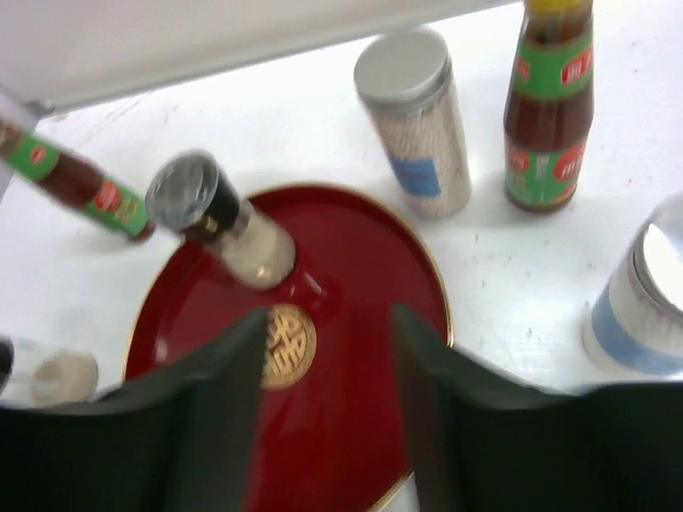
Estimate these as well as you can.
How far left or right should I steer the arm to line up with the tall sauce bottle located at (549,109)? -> From here, 12.3 centimeters to the right.
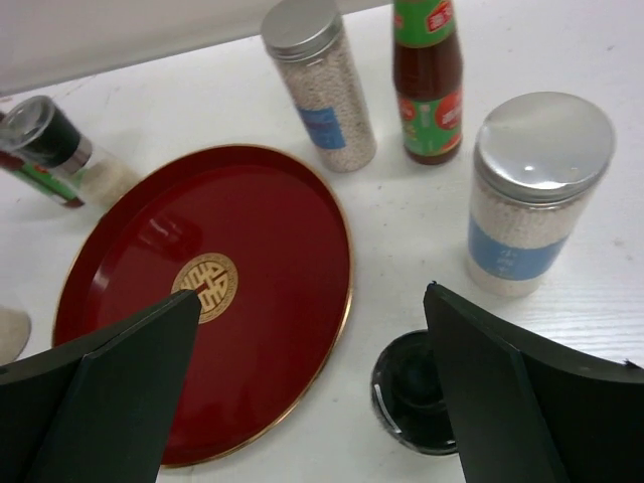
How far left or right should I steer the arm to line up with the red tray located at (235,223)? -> From here, 8.2 centimeters to the left.
